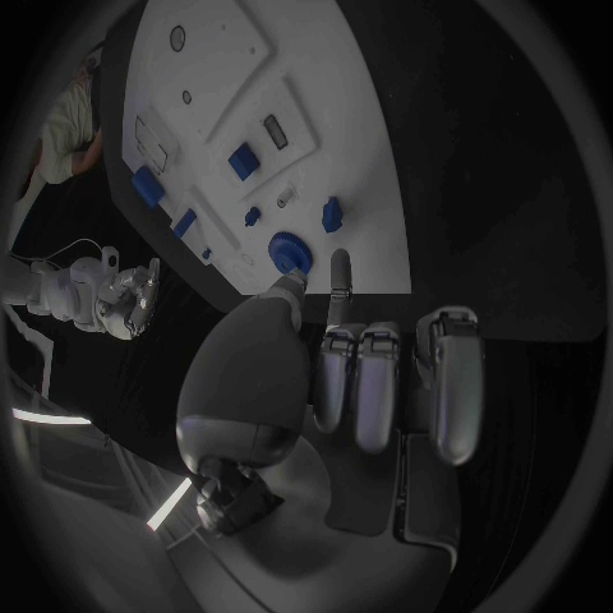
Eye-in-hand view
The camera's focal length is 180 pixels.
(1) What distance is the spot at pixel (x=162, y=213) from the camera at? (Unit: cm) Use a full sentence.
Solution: The spot at pixel (x=162, y=213) appears at a camera distance of 27.0cm.
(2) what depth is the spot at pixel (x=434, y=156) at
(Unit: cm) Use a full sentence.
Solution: The camera is separated from the spot at pixel (x=434, y=156) by 8.8cm.
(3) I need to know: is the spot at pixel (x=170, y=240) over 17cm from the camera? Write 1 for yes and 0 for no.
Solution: 1
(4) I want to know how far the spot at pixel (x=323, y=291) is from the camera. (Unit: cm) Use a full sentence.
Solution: Along the camera's viewing axis, the spot at pixel (x=323, y=291) is 26.8cm out.
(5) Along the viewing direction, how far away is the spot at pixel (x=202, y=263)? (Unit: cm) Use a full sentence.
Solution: From the lens, the spot at pixel (x=202, y=263) is about 37.5cm away.
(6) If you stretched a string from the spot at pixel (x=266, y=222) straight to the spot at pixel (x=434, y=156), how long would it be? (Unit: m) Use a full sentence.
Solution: A string stretched from the spot at pixel (x=266, y=222) to the spot at pixel (x=434, y=156) would measure 0.186m.
